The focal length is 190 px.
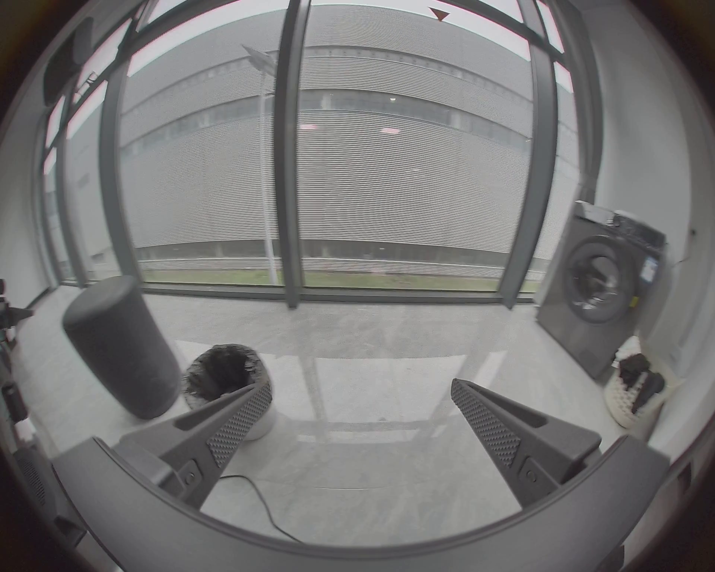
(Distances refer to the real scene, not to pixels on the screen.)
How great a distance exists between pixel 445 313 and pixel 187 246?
1697 millimetres

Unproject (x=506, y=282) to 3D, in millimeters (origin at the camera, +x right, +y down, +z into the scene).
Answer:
(1029, -34, 1119)

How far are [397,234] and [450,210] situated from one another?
0.331 metres

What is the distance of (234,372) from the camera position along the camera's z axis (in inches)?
19.64

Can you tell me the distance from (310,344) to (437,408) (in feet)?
1.914

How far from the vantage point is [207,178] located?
0.818m

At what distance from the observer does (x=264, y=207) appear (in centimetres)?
93.1

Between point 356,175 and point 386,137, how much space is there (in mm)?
240

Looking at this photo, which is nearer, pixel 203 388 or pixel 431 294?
pixel 203 388

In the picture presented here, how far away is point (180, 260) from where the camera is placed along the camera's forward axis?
104.2cm

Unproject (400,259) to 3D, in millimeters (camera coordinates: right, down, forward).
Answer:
(255, -161, 1105)

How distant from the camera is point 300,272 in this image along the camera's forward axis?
111.7cm

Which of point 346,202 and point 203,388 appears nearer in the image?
point 203,388

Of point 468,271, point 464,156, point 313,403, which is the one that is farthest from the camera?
point 468,271

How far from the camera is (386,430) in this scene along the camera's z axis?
52.5 cm

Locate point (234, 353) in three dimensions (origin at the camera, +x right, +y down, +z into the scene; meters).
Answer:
(-0.356, 0.195, 0.487)

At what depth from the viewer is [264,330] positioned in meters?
0.891

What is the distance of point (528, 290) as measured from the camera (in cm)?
110.1

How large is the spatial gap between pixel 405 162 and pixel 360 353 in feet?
3.070

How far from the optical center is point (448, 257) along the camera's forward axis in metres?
1.106

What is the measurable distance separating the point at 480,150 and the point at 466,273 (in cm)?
74.7

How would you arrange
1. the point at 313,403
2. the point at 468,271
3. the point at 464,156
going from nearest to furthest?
1. the point at 313,403
2. the point at 464,156
3. the point at 468,271
